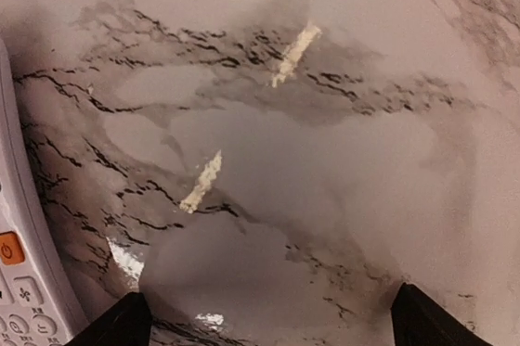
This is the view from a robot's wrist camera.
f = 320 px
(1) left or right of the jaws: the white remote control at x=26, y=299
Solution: Left.
